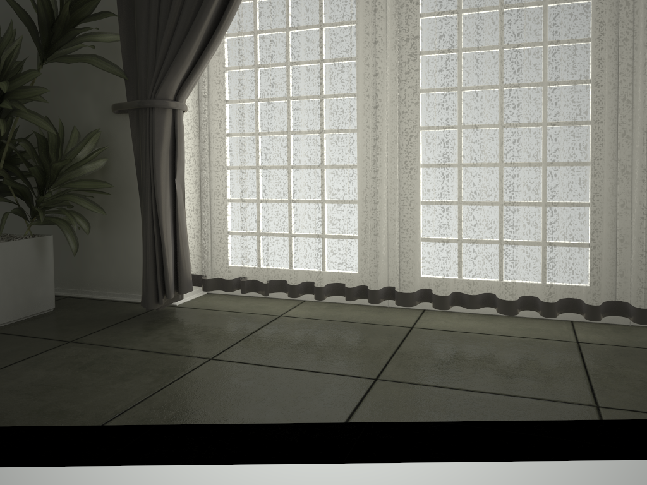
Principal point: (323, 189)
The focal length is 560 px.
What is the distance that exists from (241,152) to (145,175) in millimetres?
425

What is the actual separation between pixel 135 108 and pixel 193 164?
1.18 ft

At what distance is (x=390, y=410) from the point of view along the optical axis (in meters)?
1.50

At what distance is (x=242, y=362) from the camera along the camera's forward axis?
188 cm

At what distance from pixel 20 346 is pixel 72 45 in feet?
4.23

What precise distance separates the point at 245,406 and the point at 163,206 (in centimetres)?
105

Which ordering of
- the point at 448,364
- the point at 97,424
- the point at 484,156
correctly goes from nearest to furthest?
the point at 97,424 → the point at 448,364 → the point at 484,156

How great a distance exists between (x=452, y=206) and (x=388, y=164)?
322mm

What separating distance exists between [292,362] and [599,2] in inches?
64.2

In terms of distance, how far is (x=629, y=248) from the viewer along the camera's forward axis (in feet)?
6.60

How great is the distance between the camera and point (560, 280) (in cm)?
207

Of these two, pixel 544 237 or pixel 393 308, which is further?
pixel 393 308

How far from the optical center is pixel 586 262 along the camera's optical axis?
2.01 m

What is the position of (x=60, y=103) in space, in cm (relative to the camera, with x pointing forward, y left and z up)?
(290, 137, 45)

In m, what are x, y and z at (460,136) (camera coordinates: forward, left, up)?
(2.19, -0.54, 0.21)

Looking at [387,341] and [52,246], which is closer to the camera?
[387,341]

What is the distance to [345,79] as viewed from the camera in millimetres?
2354

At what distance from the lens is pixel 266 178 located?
96.5 inches

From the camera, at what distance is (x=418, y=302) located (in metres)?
2.26

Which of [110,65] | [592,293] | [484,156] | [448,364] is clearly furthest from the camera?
[110,65]

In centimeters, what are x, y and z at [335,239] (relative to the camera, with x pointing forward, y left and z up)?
(240, -5, -21)

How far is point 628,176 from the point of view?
2.01 meters

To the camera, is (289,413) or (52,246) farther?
(52,246)
